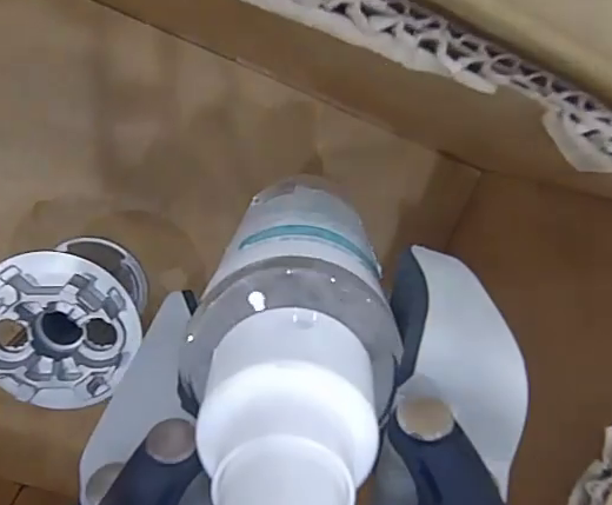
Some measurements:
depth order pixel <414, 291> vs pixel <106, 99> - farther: pixel <106, 99>
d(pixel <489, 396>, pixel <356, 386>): 3 centimeters
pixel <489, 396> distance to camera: 10 centimeters
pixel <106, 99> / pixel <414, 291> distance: 17 centimeters
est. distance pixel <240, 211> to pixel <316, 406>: 18 centimeters
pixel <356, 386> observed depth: 8 centimeters
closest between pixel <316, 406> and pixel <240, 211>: pixel <316, 406>
